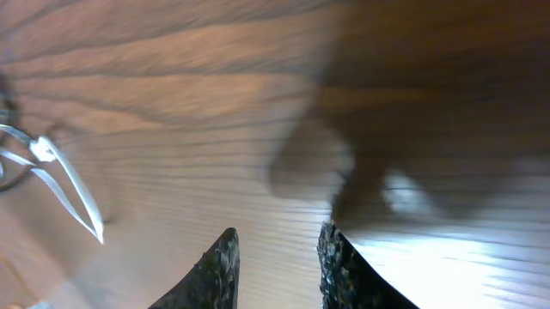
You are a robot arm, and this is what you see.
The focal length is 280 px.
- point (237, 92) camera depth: 9.4 centimeters
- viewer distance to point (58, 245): 33.7 centimeters
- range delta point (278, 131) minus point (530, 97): 3.6 centimeters
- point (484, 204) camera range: 7.0 centimeters
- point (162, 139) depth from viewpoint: 12.8 centimeters
